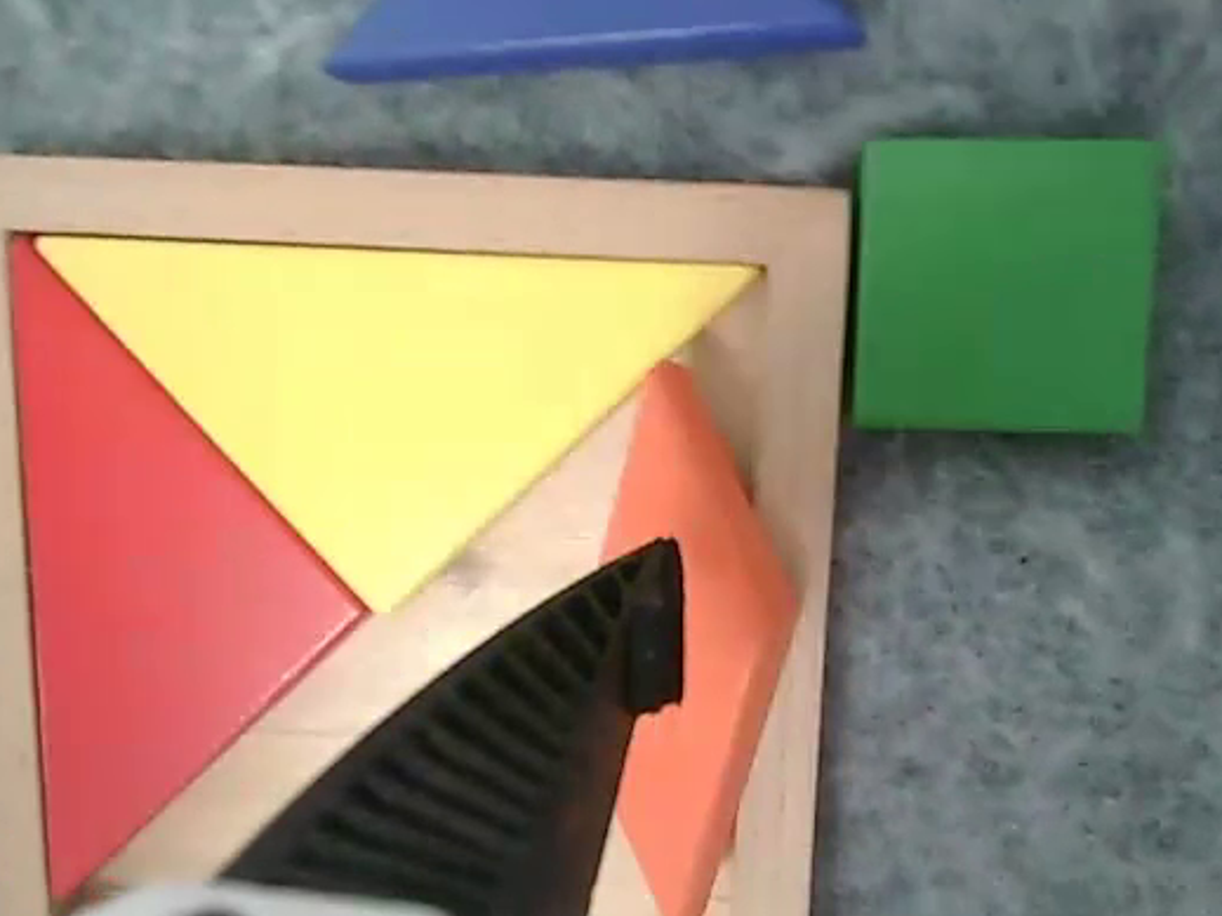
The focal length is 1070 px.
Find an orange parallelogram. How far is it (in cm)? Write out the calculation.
Location: (719, 620)
Edges: (686, 371), (718, 869)
Size in pixels = sqrt((718 - 686)^2 + (869 - 371)^2) = 499 px
True size: about 7.0 cm
Distance = focal length * true size / size in pixels = 1070 * 7.0 / 499 = 15.0 cm
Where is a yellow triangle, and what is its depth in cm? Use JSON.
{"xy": [380, 382], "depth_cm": 14.7}
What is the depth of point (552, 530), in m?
0.153
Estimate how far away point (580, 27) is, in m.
0.135
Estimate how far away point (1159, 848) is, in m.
0.149
